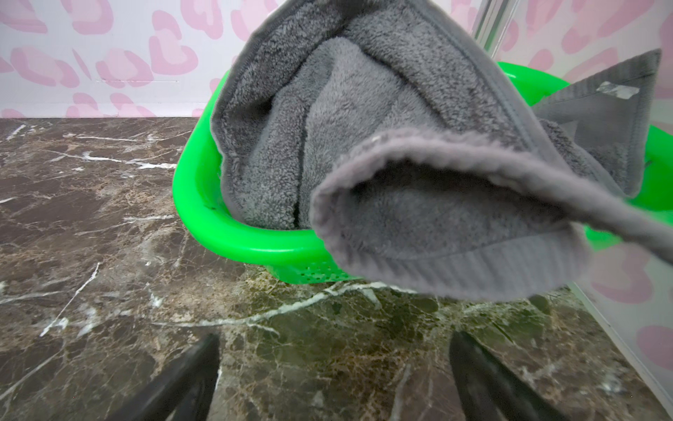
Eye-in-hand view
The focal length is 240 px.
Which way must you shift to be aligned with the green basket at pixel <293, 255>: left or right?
left
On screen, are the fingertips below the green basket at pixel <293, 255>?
yes
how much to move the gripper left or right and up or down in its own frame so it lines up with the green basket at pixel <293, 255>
17 mm to the left and 24 mm up
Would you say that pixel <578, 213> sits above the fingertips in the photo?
yes
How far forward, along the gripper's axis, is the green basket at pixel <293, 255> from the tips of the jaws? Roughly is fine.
1 inch
